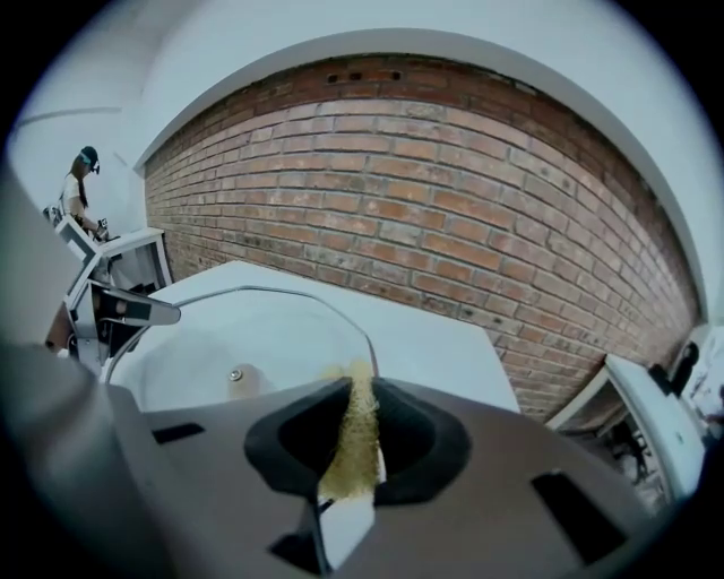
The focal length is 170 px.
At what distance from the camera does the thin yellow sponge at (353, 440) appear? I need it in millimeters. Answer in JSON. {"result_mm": 82}
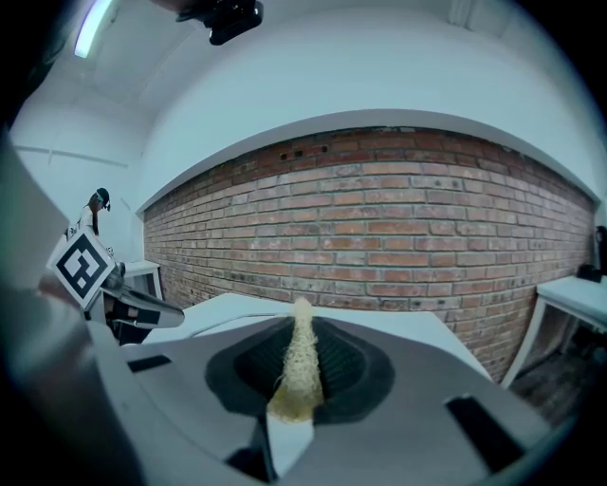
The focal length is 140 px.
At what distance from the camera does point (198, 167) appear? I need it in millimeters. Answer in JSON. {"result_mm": 670}
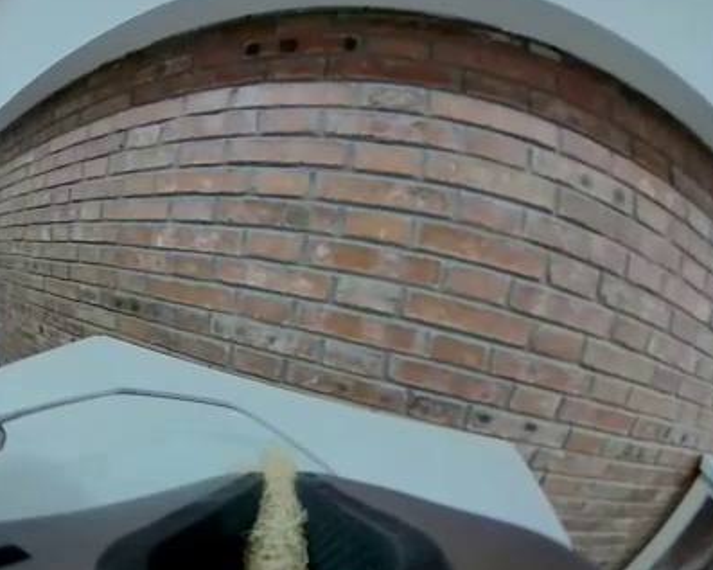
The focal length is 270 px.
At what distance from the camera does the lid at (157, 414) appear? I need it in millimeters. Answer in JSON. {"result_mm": 242}
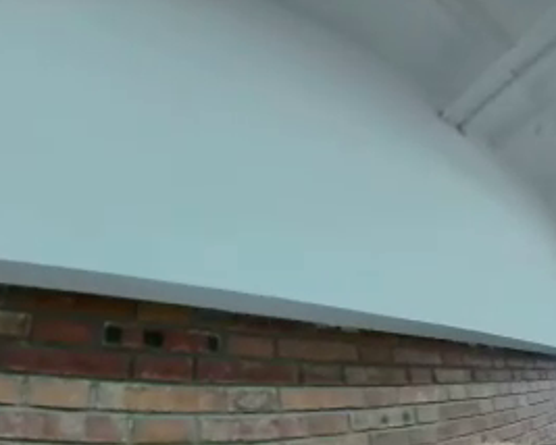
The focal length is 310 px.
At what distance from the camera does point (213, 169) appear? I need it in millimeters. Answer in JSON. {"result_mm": 668}
